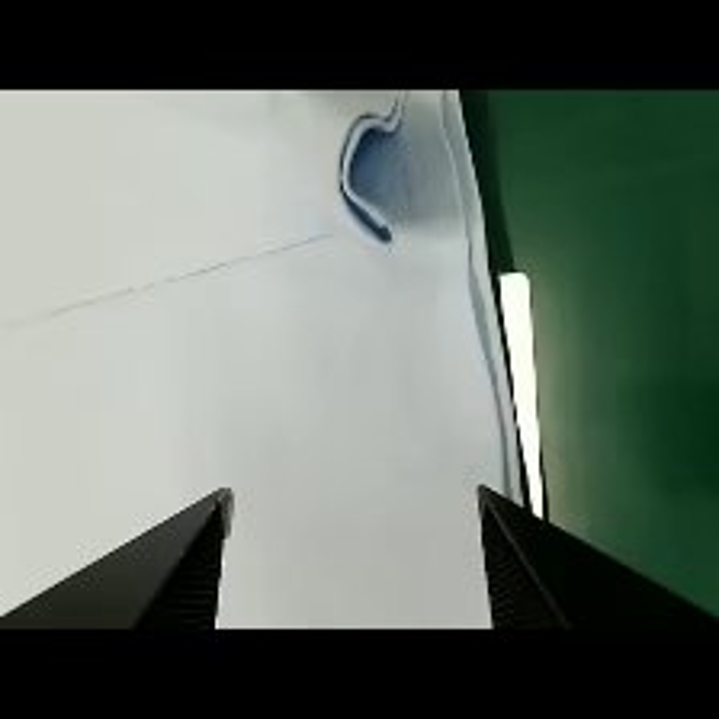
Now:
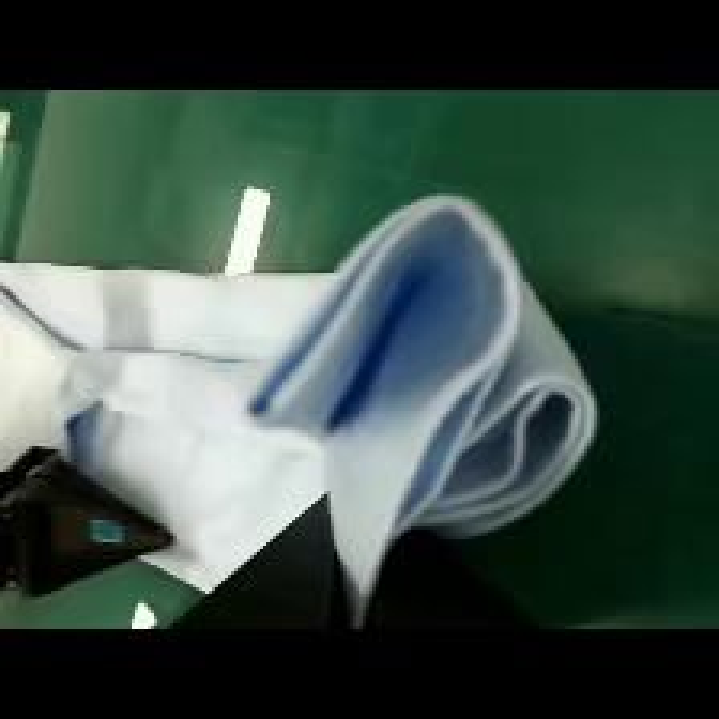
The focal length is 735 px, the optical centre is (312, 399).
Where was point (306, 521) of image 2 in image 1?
on the gripper
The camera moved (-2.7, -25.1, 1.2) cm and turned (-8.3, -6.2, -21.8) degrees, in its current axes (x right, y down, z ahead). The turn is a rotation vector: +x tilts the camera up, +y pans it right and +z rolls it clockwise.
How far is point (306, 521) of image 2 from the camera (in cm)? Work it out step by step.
Match in image 1: it moves with the camera, so can't triangulate
Depth by eye ≈ 14.8 cm
